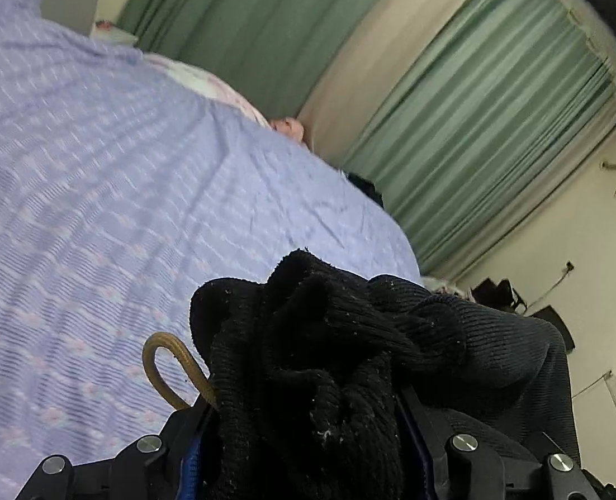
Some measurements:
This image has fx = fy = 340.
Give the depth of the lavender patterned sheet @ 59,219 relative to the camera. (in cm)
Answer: about 47 centimeters
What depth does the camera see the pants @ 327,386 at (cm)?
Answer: about 8 centimeters
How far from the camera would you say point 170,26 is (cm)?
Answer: about 176 centimeters
